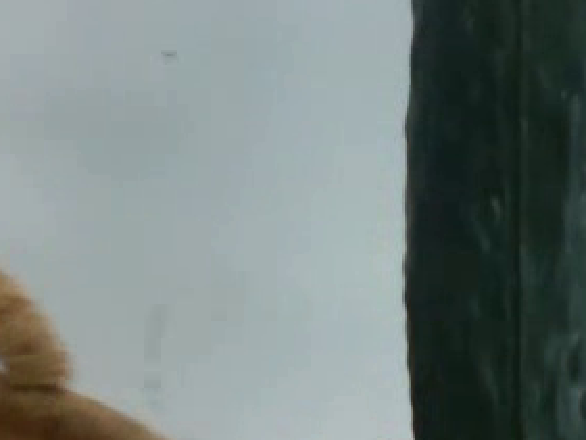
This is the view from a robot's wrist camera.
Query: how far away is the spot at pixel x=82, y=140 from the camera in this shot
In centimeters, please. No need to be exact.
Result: It's roughly 52 cm from the lens.
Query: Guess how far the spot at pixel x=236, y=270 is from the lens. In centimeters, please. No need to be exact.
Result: Looks like 48 cm.
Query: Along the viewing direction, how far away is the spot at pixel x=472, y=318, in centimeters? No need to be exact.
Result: 14 cm, roughly.
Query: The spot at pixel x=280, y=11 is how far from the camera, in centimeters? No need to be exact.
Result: I'd say 55 cm.
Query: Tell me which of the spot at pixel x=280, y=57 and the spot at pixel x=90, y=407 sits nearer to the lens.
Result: Looks like the spot at pixel x=90, y=407.
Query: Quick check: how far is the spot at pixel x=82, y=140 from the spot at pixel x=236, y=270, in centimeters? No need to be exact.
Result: Best guess: 9 cm.
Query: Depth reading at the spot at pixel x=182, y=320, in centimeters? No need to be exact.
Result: Approximately 47 cm.
